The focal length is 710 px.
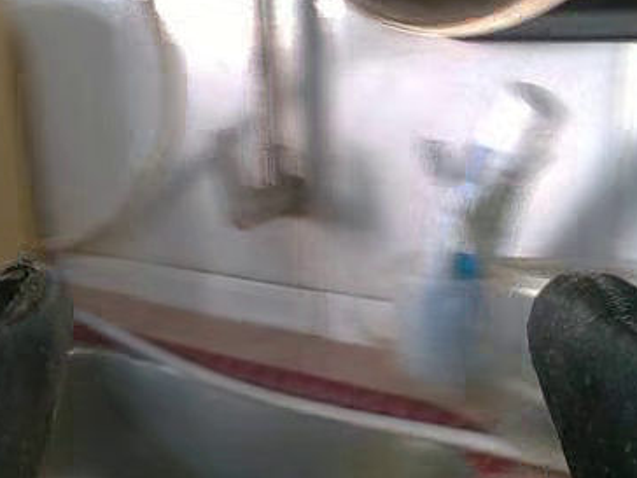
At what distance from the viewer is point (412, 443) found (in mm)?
419

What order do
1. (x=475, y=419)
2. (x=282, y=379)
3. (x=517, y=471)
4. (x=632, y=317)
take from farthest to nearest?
(x=282, y=379) > (x=475, y=419) > (x=517, y=471) > (x=632, y=317)

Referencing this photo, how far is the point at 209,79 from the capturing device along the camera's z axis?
0.555 metres

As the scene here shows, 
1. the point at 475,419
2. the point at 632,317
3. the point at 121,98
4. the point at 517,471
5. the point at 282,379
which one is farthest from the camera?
the point at 121,98

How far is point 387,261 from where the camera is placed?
51.7 cm

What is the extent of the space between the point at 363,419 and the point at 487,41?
246 millimetres

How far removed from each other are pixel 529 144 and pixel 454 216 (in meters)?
0.056

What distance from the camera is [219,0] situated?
0.535 meters

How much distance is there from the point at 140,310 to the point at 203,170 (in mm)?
140

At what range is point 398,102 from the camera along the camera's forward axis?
489mm

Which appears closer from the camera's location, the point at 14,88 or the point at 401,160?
the point at 401,160

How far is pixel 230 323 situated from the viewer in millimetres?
585

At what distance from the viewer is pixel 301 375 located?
0.489 metres

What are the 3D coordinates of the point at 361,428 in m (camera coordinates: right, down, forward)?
(0.026, 0.117, 0.436)

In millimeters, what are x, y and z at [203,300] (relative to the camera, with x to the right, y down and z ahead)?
(-100, 54, 606)

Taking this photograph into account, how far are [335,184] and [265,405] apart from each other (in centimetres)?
16.8

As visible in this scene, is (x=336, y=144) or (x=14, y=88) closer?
(x=336, y=144)

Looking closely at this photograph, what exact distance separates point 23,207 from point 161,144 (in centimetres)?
17.0

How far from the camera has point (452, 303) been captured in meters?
0.425

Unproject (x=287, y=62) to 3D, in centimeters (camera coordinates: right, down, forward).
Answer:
(-2.3, -12.7, 51.4)

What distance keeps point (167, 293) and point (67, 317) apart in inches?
21.36

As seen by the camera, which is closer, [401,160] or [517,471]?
[517,471]

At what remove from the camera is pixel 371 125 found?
50.1cm
